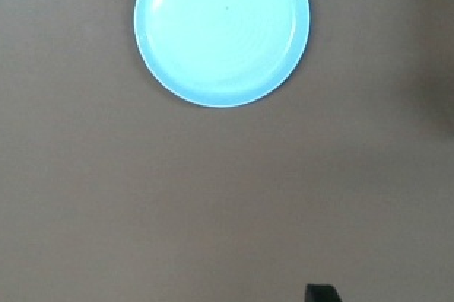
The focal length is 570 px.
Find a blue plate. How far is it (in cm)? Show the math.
Position in the image: (221, 5)
Endpoints: (135, 18), (308, 18)
Size in pixels = 308 - 135 = 173 px
True size ≈ 18.4 cm
Depth = focal length * true size / size in pixels = 570 * 18.4 / 173 = 60.6 cm
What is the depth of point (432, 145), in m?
0.620
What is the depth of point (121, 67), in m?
0.631
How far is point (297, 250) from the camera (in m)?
0.646
